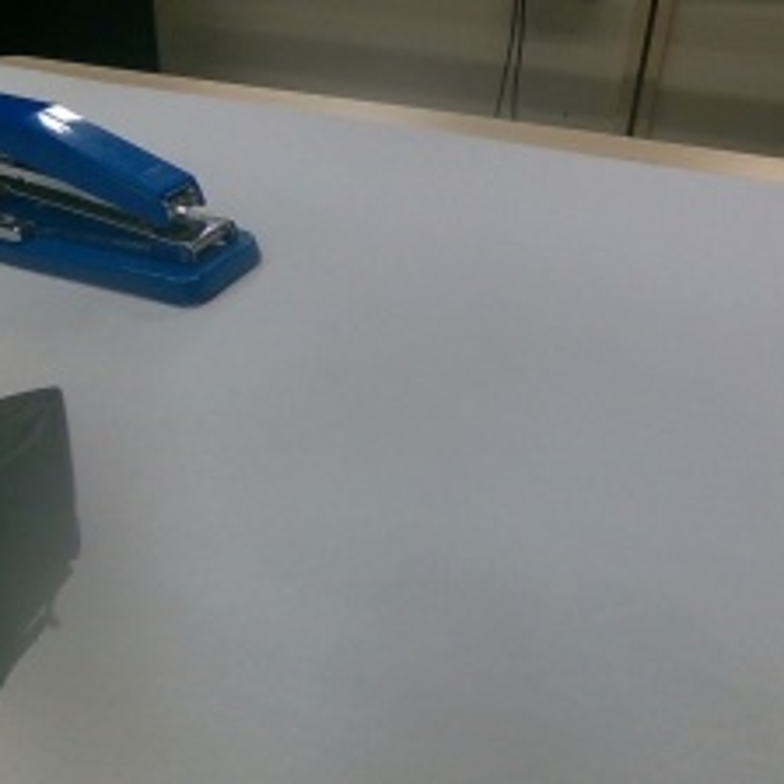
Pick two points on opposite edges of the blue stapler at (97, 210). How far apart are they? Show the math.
Actual span ~ 5.6 cm
Edges: (81, 278), (116, 138)
Span in the image = sqrt((116 - 81)**2 + (278 - 138)**2) = 144 px
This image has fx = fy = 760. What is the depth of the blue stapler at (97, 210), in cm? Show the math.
Depth = focal length * actual span / span in the image = 760 * 5.6 / 144 = 29.6 cm
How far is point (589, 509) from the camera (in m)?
0.196
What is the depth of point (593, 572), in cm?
18.0
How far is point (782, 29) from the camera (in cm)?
126.3
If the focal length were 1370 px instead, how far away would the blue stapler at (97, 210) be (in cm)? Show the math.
Depth = focal length * actual span / span in the image = 1370 * 5.6 / 144 = 53.3 cm
